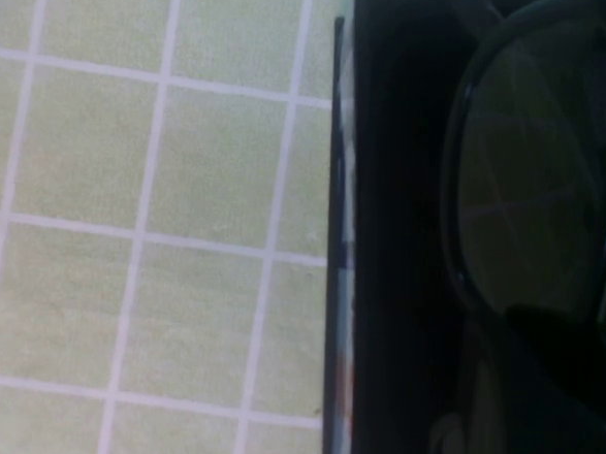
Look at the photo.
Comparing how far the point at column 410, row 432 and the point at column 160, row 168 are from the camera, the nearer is the point at column 410, row 432.
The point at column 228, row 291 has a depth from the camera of 19.8 cm.
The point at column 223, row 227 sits 19.9 cm from the camera.
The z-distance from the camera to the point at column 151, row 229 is 19.8 cm.
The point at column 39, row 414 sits 19.2 cm from the camera.
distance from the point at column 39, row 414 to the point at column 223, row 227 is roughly 8.1 cm
